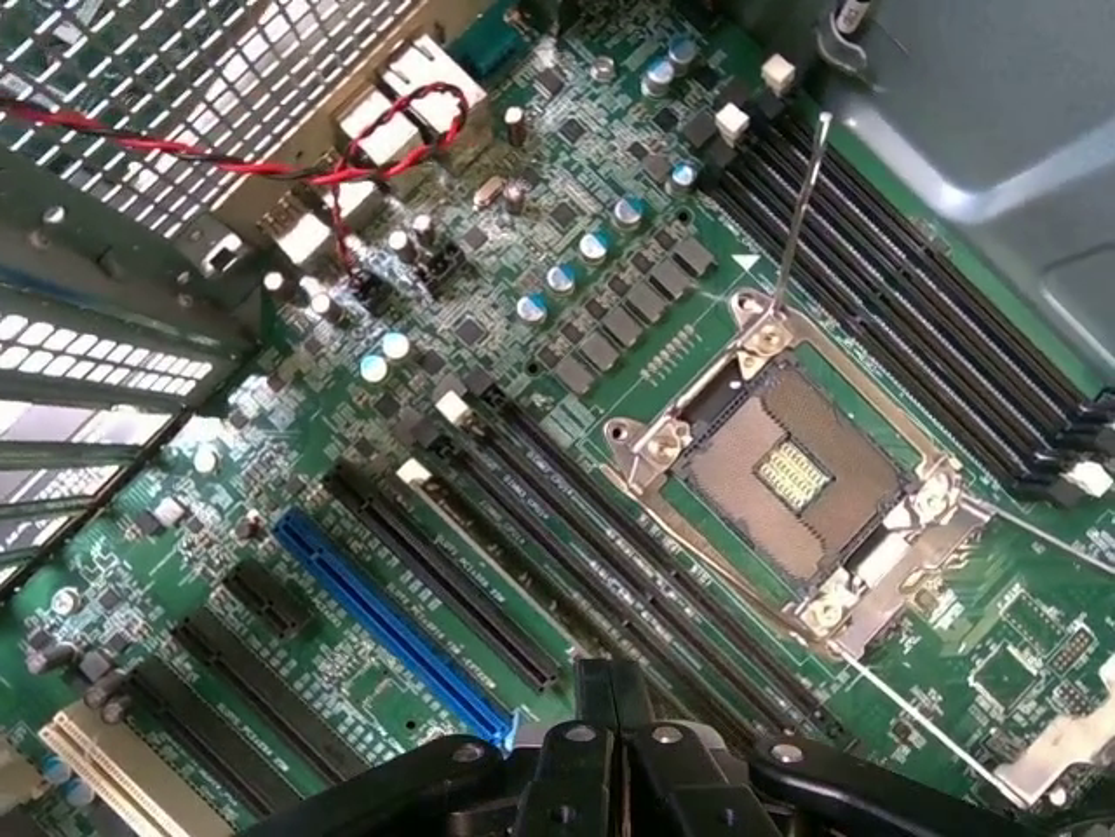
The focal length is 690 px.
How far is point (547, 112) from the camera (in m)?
0.213
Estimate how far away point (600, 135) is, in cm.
21.3
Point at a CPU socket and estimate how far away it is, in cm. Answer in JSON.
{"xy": [795, 471], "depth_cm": 21.1}
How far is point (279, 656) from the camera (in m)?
0.206
